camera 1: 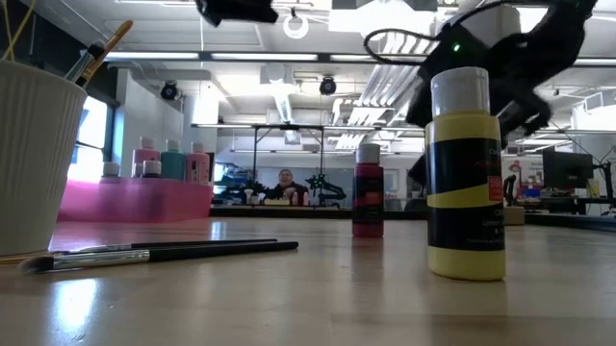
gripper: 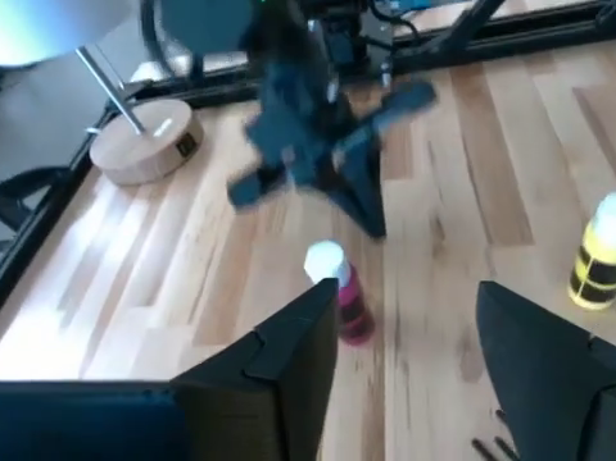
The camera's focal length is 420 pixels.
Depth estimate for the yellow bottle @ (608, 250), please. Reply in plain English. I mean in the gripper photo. Depth: 258 millimetres.
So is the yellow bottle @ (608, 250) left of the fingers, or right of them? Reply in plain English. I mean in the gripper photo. Right, judging by the image.
